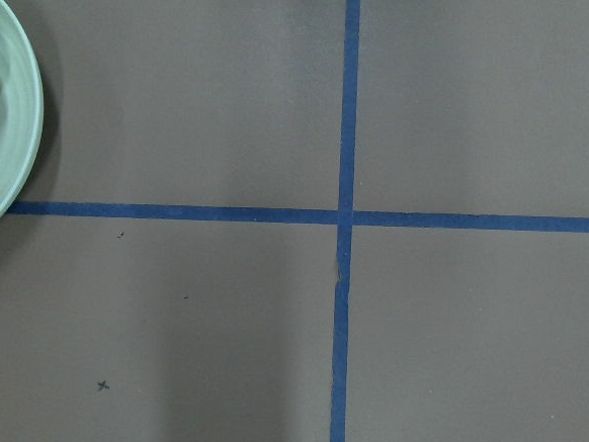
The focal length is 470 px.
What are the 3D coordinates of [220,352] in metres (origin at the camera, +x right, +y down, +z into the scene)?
(-0.053, 0.093, 0.333)

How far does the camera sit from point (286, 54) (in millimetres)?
341

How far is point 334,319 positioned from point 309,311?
0.02 meters

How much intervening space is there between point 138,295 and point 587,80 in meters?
0.35

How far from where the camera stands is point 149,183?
1.124 ft

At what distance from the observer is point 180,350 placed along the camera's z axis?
335 mm

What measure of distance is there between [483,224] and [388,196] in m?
0.07

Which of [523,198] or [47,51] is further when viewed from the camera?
[47,51]

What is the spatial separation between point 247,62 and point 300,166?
0.09 meters

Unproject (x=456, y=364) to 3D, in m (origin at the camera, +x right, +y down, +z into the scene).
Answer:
(0.112, 0.099, 0.320)

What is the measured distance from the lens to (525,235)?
1.057 ft

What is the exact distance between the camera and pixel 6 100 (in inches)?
13.55

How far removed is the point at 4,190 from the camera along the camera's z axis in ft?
1.08

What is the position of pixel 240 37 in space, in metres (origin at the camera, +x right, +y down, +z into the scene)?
(-0.039, -0.134, 0.344)

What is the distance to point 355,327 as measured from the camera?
327 mm

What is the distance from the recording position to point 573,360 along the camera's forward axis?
1.035 ft

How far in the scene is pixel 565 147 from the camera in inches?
12.74

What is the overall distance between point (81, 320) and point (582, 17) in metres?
0.42

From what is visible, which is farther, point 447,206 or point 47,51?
point 47,51

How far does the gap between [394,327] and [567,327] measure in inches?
4.66
